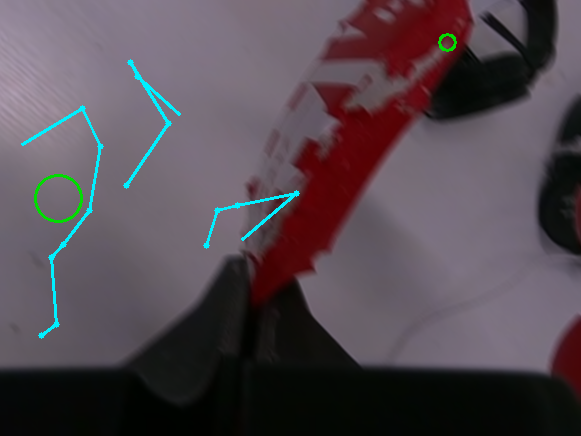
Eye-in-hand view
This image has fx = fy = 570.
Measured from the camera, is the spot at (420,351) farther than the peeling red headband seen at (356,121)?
yes

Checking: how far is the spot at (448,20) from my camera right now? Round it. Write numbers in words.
ten centimetres

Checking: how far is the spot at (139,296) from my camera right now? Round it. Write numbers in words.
thirty-five centimetres

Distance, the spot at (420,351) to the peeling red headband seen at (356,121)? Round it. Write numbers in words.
thirty-eight centimetres

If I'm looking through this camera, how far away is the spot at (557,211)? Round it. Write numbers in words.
forty-eight centimetres

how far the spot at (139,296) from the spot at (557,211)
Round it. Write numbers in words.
thirty-four centimetres

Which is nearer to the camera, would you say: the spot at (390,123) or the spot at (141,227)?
the spot at (390,123)

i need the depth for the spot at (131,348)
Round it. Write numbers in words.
thirty-five centimetres

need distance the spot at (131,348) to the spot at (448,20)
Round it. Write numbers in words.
thirty centimetres

